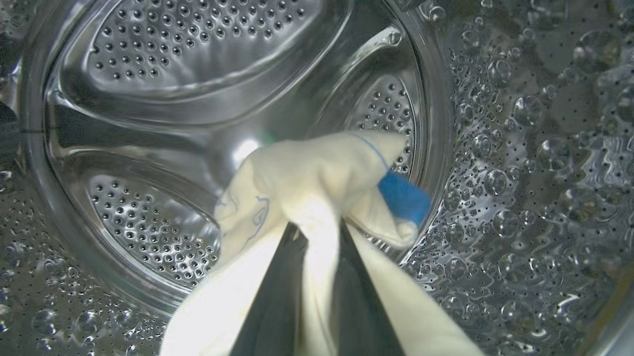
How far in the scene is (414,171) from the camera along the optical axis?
0.322 m
